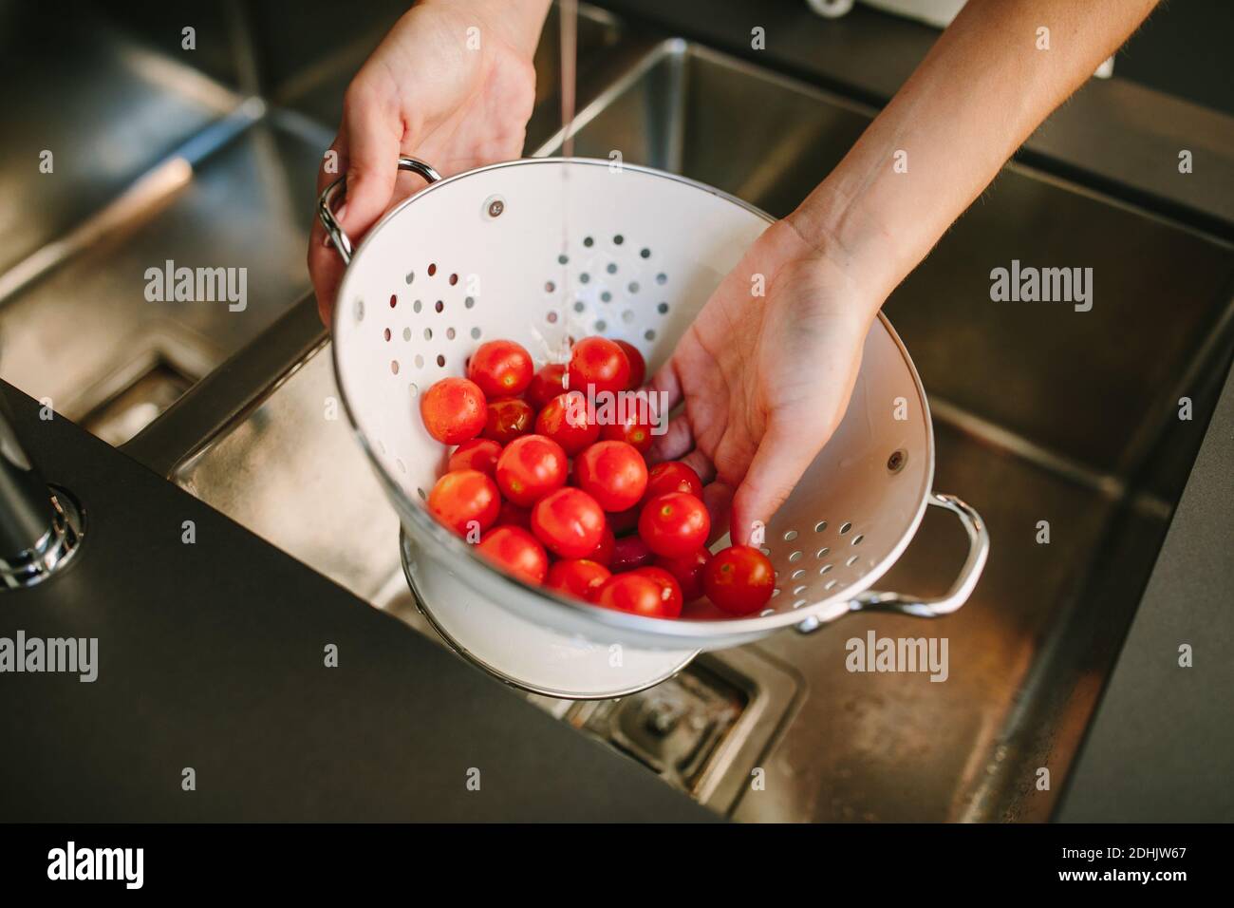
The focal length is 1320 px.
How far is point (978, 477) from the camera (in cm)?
73.6
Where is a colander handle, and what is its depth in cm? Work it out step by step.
Location: (961, 580)
Endpoints: (900, 612), (985, 521)
Size in pixels = √((985 − 900)² + (612 − 521)²) = 125 px
Actual size ≈ 4.6 cm
Depth = focal length × actual size ÷ size in pixels = 1320 × 4.6 ÷ 125 = 48.6 cm
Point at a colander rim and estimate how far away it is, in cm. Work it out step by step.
Location: (576, 607)
Endpoints: (334, 305), (858, 592)
Size in pixels = √((858 − 334)² + (592 − 305)²) = 597 px
Actual size ≈ 20.6 cm
Depth = focal length × actual size ÷ size in pixels = 1320 × 20.6 ÷ 597 = 45.5 cm
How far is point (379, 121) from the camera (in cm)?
58.3
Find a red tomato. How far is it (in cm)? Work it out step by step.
Location: (634, 595)
Endpoints: (600, 587), (679, 612)
Size in pixels = √((679 − 600)² + (612 − 587)²) = 83 px
Actual size ≈ 3.3 cm
Depth = focal length × actual size ÷ size in pixels = 1320 × 3.3 ÷ 83 = 52.5 cm
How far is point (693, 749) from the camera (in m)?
0.63
